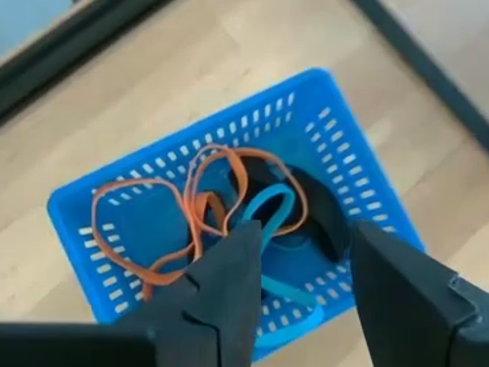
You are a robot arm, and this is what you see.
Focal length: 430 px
- Is the fingertip distance to the blue tray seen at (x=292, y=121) shorter than 20 centimeters? Answer yes or no.
- Yes
